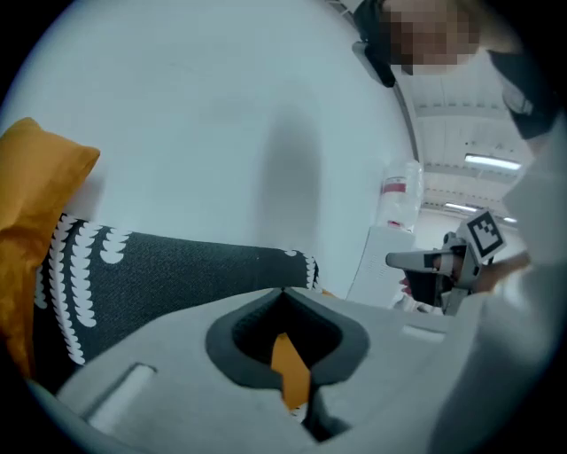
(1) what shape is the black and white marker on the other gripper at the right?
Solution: it's square.
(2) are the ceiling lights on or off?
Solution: they're on
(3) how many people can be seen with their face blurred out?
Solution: just one person.
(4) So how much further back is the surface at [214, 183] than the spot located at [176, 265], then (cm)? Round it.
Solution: 6
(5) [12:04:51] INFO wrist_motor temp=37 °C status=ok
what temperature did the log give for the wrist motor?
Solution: 37 °c
